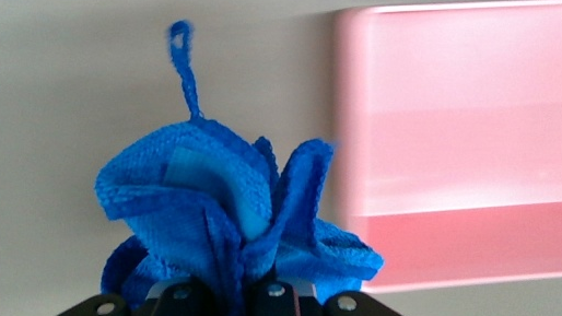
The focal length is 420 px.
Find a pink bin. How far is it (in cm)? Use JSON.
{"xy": [482, 147], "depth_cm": 42.6}
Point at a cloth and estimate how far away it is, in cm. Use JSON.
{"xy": [225, 212], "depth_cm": 13.9}
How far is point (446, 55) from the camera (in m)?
0.39
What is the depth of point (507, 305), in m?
0.50
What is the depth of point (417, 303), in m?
0.49
